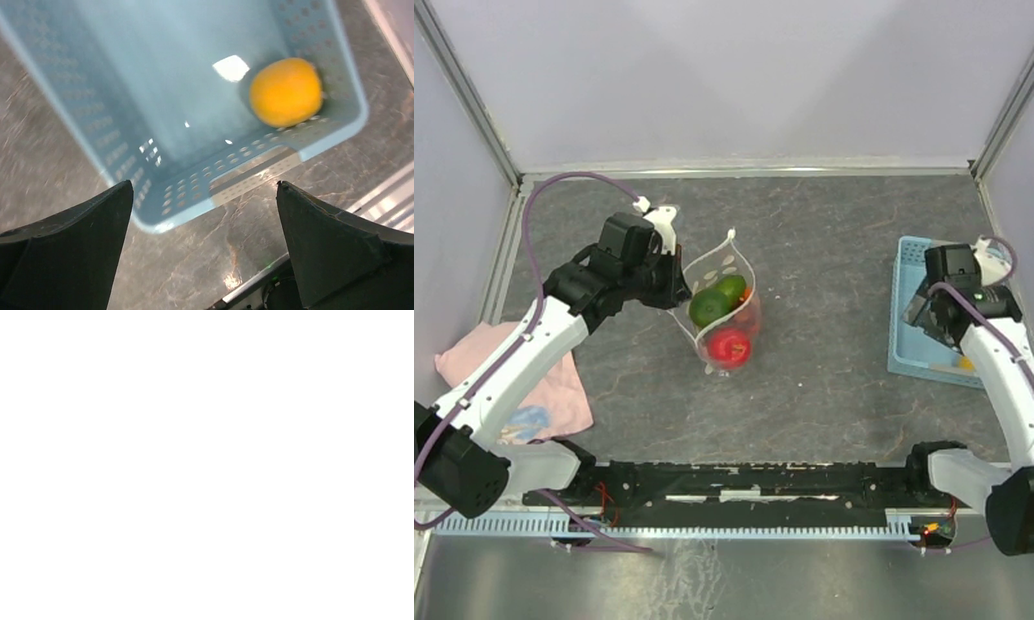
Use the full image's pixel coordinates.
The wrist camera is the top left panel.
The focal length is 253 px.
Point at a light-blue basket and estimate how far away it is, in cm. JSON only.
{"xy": [130, 97], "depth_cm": 26.0}
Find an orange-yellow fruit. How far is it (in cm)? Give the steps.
Pixel: (286, 92)
Endpoints: (251, 108), (319, 79)
Apparent span = √((319 − 251)² + (108 − 79)²) = 74 px
True span ≈ 6.3 cm
Depth = focal length × true span ÷ apparent span = 253 × 6.3 ÷ 74 = 21.5 cm
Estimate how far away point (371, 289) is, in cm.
6.6
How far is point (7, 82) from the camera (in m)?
0.251
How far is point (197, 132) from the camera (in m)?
0.274
